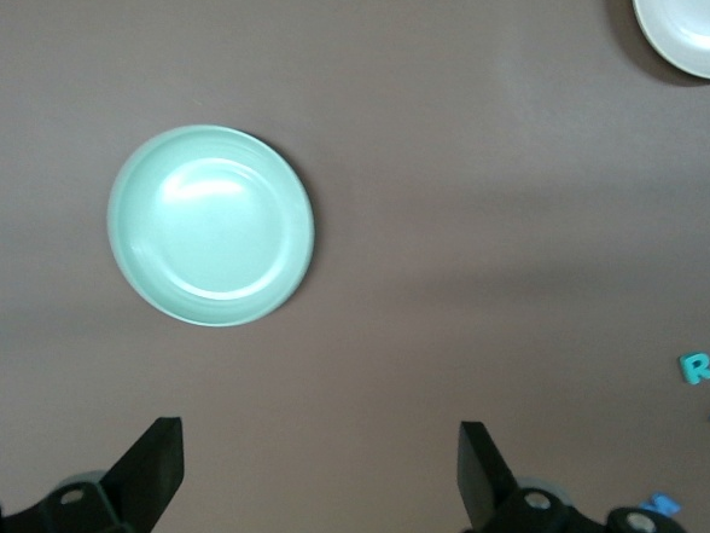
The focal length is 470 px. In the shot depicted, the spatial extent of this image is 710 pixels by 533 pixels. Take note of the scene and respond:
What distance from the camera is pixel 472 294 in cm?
50.5

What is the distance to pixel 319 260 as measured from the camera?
0.495m

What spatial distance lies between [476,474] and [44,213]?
1.691 feet

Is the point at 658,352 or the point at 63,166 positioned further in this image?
the point at 658,352

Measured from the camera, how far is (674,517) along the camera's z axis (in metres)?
0.563

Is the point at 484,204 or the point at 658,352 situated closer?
the point at 484,204

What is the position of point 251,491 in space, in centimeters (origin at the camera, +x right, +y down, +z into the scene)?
(-12.2, 26.5, 54.8)

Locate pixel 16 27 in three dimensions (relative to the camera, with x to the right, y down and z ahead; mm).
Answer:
(-327, -231, 447)

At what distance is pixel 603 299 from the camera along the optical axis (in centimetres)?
50.8

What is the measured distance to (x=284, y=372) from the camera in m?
0.519

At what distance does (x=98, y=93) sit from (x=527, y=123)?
1.410 feet

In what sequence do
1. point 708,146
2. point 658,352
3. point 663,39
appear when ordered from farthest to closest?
point 658,352 > point 708,146 > point 663,39

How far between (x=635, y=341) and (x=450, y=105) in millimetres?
330

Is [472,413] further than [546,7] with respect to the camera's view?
Yes

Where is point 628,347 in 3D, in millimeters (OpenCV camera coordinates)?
(305, 90, 520)

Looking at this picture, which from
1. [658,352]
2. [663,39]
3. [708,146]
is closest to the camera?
[663,39]

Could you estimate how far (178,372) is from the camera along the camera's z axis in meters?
0.518

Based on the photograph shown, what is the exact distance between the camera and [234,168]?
471mm

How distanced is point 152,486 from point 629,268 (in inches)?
20.37

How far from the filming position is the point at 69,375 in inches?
20.34

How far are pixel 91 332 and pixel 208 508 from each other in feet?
0.812

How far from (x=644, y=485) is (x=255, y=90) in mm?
628

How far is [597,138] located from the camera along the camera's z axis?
47.5cm
